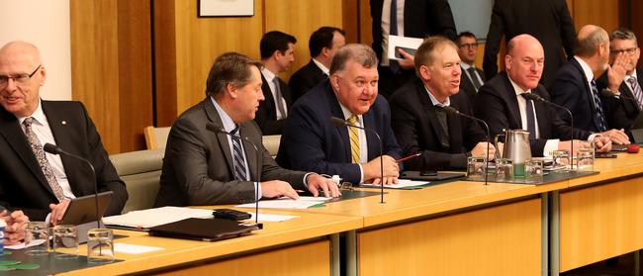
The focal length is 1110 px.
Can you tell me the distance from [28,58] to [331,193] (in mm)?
1340

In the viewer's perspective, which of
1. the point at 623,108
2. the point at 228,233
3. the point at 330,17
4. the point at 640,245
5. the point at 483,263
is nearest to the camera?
the point at 228,233

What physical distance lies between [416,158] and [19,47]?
2.24m

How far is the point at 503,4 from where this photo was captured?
341 inches

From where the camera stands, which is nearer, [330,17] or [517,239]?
[517,239]

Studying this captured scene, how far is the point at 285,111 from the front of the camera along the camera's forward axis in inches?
327

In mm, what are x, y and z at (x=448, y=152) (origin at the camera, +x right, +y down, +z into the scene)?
(692, 81, 6020)

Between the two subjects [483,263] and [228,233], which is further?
[483,263]

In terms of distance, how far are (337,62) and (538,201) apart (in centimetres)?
118

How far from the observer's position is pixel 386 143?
18.4ft

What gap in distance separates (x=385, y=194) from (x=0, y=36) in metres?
2.94

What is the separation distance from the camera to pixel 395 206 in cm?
425

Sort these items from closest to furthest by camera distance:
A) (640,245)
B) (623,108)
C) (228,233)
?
(228,233) → (640,245) → (623,108)

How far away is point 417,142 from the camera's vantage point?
5.96 m

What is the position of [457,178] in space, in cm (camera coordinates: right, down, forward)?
(65, 19, 525)

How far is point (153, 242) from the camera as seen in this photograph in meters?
3.46

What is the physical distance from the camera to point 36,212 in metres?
4.26

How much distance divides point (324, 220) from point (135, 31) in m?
4.41

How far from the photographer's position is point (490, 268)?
477 centimetres

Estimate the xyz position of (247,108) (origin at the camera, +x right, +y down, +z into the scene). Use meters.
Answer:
(-0.32, -0.13, 4.83)

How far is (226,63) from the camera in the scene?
16.0ft

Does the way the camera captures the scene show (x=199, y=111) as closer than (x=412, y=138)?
Yes

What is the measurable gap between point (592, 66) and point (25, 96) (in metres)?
4.18
